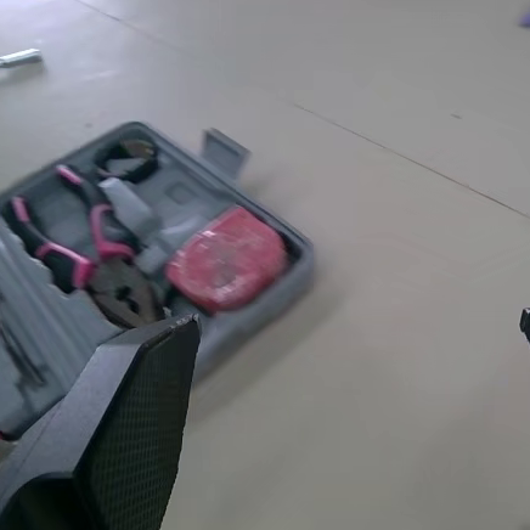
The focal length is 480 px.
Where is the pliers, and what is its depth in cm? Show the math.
Location: (120, 289)
Edges: (54, 282), (127, 229)
Span in pixels = √((127 - 54)² + (282 - 229)²) = 90 px
Real span ≈ 4.8 cm
Distance from the camera = focal length × real span / span in pixels = 480 × 4.8 / 90 = 25.6 cm
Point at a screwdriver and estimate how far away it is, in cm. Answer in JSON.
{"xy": [30, 56], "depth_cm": 45.8}
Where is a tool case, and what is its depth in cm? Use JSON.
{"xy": [55, 327], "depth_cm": 23.4}
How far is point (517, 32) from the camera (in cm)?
41.1
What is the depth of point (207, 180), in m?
0.29
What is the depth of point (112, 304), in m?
0.24
